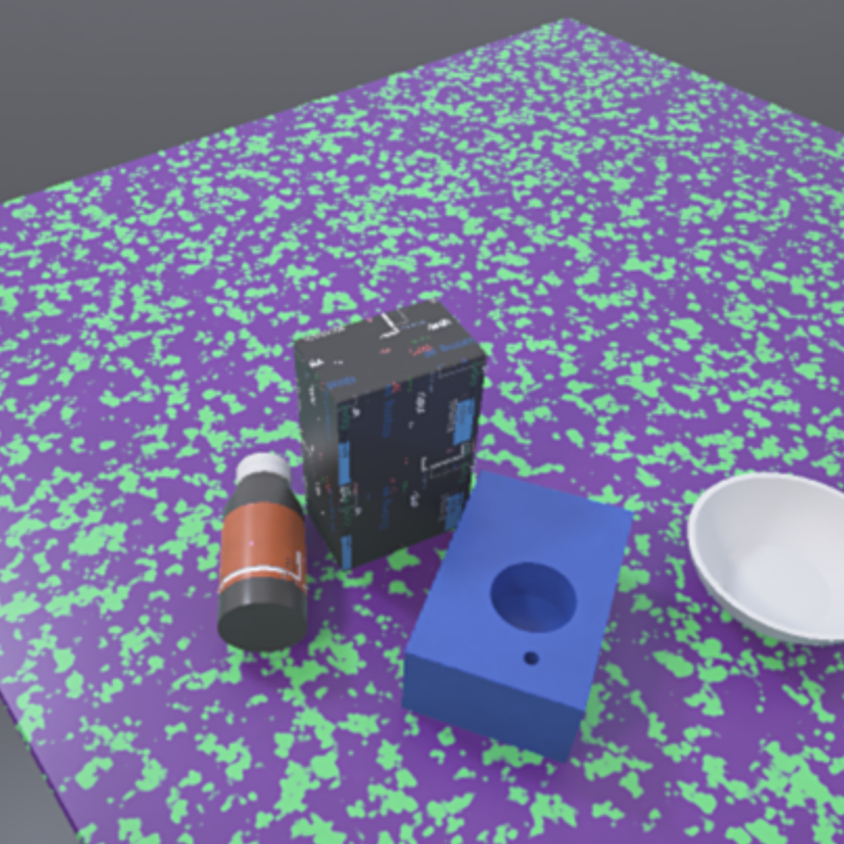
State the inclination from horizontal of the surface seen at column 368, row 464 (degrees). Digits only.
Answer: 90
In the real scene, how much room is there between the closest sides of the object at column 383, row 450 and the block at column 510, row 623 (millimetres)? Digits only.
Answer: 5
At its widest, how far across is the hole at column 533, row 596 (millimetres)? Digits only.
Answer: 40
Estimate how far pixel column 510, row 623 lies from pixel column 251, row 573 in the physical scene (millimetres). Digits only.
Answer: 126
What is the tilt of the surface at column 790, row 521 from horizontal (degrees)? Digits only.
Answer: 50
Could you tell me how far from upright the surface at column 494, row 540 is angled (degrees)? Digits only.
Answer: 90
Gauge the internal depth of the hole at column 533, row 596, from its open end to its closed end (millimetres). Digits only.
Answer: 26
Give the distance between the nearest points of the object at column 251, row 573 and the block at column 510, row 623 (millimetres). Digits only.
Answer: 53
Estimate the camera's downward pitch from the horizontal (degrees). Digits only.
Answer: 43
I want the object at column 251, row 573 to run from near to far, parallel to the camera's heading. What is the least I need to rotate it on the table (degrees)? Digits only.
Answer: 9
